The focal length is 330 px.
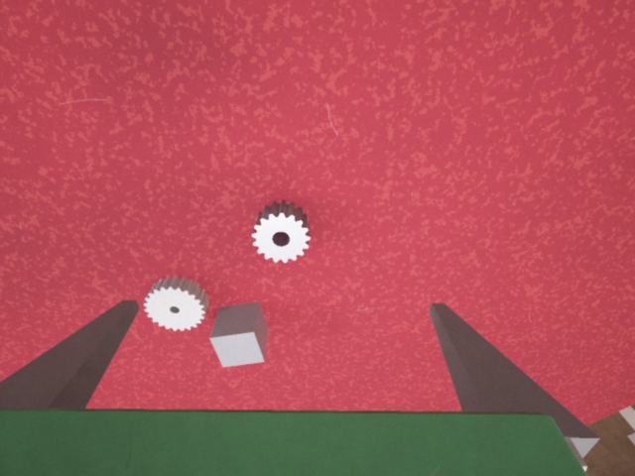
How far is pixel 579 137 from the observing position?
0.18 m

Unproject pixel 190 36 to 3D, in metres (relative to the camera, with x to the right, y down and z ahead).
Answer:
(-0.057, -0.091, 0.149)

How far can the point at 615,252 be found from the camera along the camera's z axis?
0.22 metres

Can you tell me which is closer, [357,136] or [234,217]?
[357,136]

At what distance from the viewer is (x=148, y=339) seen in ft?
0.81

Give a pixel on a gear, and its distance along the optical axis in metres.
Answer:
(281,240), 0.193 metres

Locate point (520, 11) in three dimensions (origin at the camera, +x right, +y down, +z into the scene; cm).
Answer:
(9.1, -10.2, 14.8)

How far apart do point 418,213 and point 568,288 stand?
0.13 meters

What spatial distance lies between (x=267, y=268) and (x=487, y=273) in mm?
149

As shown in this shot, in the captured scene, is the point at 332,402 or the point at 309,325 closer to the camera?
the point at 309,325

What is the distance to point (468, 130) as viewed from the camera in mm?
174

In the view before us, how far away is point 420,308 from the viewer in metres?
0.24

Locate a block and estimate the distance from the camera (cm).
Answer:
(240, 334), 20.7 cm

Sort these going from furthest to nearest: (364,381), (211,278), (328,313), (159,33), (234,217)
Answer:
(364,381) > (328,313) > (211,278) > (234,217) > (159,33)

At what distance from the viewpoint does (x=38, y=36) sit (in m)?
0.15

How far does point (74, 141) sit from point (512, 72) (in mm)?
223

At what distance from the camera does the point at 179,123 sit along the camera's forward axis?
0.17 metres

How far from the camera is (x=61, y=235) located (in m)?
0.20

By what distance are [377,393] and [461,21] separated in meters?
0.27
